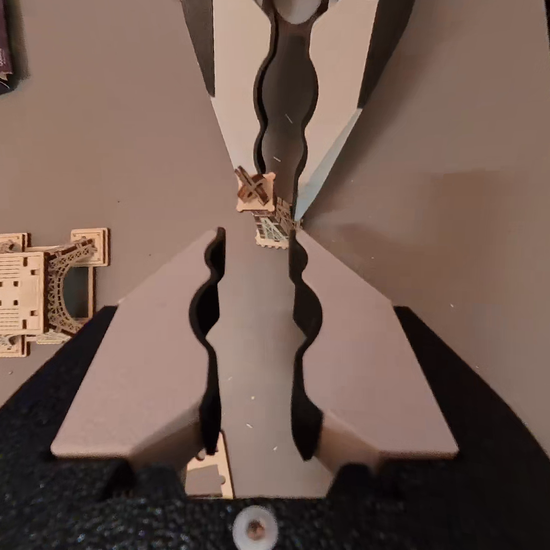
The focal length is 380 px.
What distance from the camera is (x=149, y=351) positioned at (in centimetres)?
8.1

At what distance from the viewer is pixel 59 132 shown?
0.254m

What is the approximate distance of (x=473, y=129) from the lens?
227 millimetres

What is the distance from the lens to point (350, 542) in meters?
0.050

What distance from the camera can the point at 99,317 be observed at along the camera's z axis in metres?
0.090

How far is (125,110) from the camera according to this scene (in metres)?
0.250

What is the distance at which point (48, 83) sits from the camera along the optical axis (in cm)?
25.7

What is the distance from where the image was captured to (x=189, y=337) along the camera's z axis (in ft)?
0.281

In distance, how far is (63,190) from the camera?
0.825 feet

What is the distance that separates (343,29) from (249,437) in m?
0.218

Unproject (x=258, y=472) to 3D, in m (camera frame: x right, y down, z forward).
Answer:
(-0.011, 0.120, 0.229)

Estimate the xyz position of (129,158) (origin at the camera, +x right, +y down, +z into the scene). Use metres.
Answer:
(-0.099, -0.078, 0.248)

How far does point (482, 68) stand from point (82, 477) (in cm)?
27.4

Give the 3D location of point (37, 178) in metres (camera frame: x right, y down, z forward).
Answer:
(-0.167, -0.067, 0.254)
